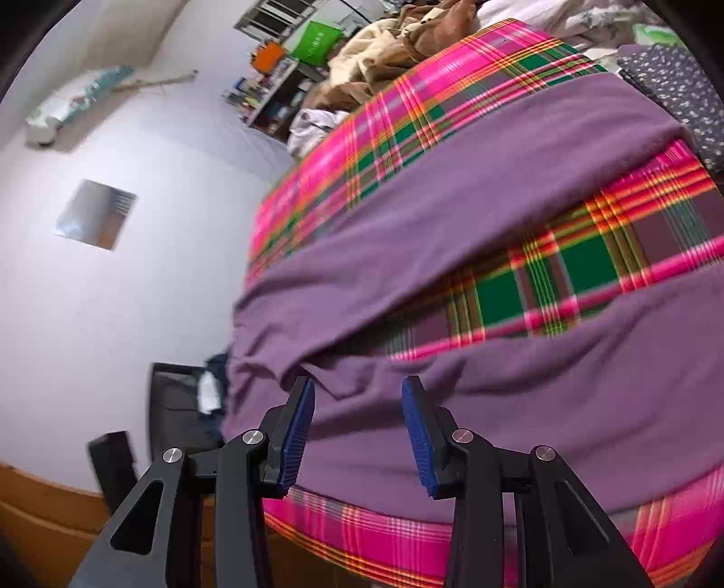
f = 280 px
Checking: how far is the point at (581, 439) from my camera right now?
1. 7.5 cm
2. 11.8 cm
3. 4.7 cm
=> 2
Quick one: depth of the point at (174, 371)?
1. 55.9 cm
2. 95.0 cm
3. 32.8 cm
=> 2
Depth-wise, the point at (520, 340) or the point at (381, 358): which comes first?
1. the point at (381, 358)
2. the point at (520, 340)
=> 2
